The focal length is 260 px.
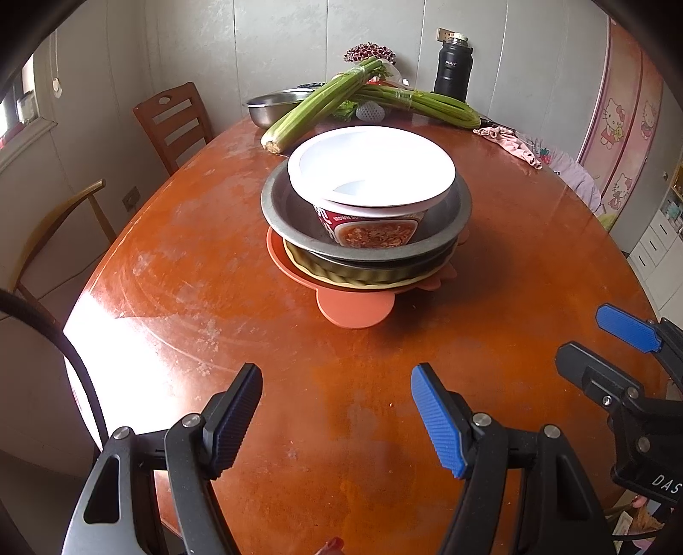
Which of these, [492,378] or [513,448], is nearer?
[513,448]

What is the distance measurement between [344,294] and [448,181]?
0.09 meters

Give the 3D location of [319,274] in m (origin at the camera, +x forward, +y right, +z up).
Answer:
(0.158, -0.012, 0.015)

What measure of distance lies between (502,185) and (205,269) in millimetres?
431

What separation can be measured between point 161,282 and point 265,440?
16.7cm

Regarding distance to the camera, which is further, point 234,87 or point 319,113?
point 234,87

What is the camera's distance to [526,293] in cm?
19.9

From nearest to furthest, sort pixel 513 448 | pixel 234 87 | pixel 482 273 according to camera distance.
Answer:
1. pixel 513 448
2. pixel 482 273
3. pixel 234 87

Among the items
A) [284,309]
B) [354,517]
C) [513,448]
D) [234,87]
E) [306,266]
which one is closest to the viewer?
[513,448]

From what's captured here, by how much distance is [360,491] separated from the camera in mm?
114

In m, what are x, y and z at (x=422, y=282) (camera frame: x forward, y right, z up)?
(0.164, 0.054, 0.010)

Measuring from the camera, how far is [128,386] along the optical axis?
13.9cm

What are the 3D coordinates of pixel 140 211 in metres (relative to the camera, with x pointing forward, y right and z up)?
(0.279, -0.283, 0.125)

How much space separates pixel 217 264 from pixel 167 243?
3.25 inches

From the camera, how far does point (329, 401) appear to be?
5.75 inches

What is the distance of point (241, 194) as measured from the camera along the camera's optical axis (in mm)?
282

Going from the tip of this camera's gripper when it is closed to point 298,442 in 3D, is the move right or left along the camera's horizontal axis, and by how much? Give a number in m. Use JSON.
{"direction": "left", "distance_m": 0.023}

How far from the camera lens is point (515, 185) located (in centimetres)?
34.3

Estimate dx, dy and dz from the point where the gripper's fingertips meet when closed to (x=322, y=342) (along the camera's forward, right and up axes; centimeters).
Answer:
(3.9, -1.1, 0.6)

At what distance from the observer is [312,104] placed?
33.1cm

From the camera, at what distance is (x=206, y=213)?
0.26 m

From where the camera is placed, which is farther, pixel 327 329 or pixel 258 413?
pixel 327 329

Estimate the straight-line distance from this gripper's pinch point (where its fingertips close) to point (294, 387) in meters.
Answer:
0.04

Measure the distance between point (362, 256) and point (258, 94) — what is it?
121.1cm

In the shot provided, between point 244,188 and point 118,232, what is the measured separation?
0.97 m

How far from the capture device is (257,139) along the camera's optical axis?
1.343 ft

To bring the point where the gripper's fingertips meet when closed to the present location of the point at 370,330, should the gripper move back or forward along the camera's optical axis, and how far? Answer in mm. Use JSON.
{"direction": "forward", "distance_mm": 45}
